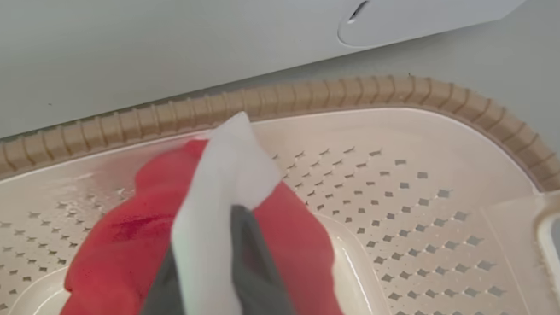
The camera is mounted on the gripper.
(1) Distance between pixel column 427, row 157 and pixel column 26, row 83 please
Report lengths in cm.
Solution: 22.3 cm
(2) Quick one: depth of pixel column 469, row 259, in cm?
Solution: 24.0 cm
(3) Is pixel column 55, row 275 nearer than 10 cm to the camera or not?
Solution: no
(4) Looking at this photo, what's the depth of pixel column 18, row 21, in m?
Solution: 0.182 m
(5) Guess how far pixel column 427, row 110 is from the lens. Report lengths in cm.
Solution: 20.1 cm
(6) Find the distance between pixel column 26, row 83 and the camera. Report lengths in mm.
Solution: 230 mm
